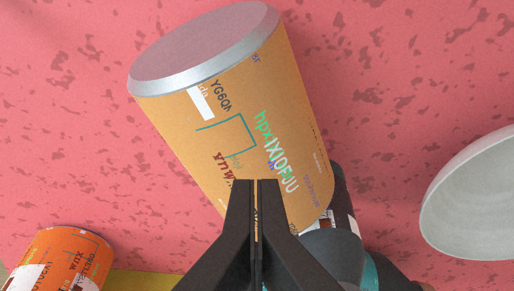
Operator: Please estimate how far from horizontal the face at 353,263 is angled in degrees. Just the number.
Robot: 66
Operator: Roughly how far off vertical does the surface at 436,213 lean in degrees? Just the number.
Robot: 46
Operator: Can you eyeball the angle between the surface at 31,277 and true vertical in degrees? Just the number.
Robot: 0
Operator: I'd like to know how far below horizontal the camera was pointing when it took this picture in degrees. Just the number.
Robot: 50
